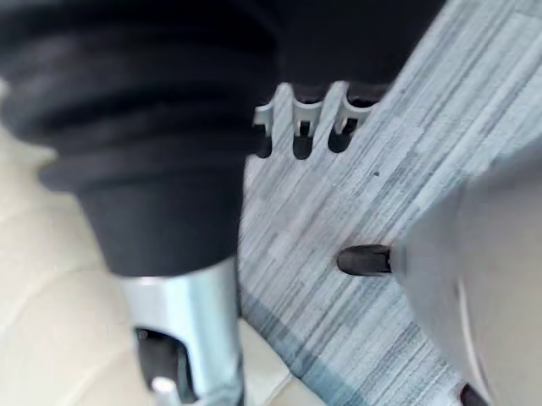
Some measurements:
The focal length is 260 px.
range to pixel 222,366 (centimeters):
6.0
distance from camera to pixel 478,53 (centimeters):
48.7
pixel 335,255 depth estimate (centimeters):
56.6
dist pixel 533,194 to pixel 335,255 (centimeters):
46.3
closest to lens, pixel 533,194 or pixel 278,194:
pixel 533,194
pixel 423,61 / pixel 222,366 distance (centimeters):
67.6
Euclidean pixel 278,194–pixel 341,274 (centimeters):
24.1
